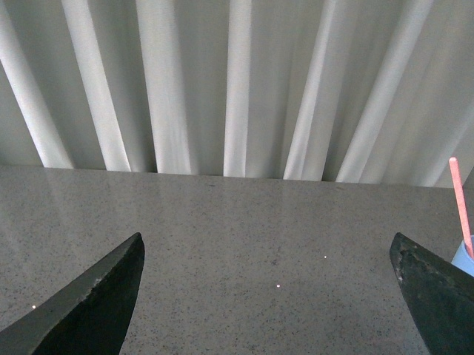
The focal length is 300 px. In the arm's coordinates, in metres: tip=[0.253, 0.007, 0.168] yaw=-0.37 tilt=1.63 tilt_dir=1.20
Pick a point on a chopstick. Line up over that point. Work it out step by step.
Chopstick: pixel (459, 200)
Where the gripper would land: below the image
Error right in the image ≈ 0.225 m
Error up in the image ≈ 0.178 m
Image right, in the arm's axes = (cos(yaw), sin(yaw)) = (cos(-0.37), sin(-0.37)) = (0.932, -0.362)
Image up, in the arm's axes = (-sin(yaw), cos(yaw)) = (0.362, 0.932)
Move = error right · image right + error up · image up = 0.225 · (0.932, -0.362) + 0.178 · (0.362, 0.932) = (0.274, 0.084) m
Target = tip + move = (0.253, 0.007) + (0.274, 0.084) = (0.527, 0.091) m
Distance to move = √(0.274² + 0.084²) = 0.287 m
Lined up before the move (within 0.02 m)? 0.287 ≥ 0.02, so no
